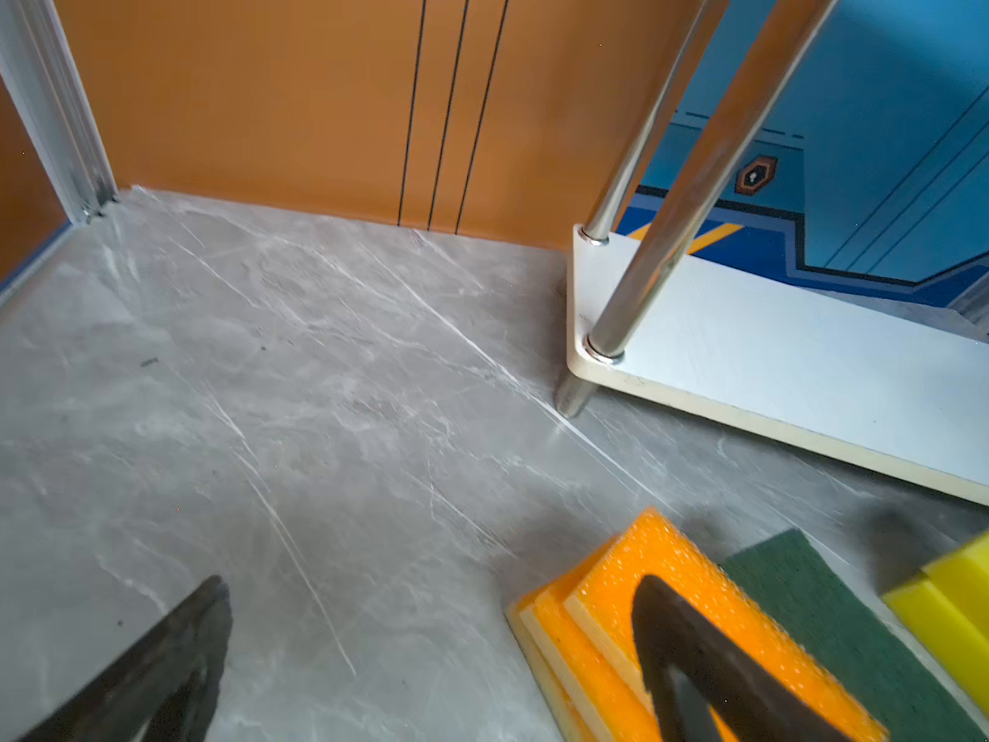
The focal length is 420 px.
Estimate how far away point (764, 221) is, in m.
0.535
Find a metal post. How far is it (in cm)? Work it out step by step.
Position in the image: (726, 127)
Endpoints: (686, 160), (725, 184)
Span in the image = √((725 − 686)² + (184 − 160)²) = 46 px
Real span ≈ 2.2 cm
Distance = focal length × real span ÷ span in the image = 420 × 2.2 ÷ 46 = 20.1 cm
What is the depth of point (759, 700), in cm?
6.2
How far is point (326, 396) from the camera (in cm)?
31.3
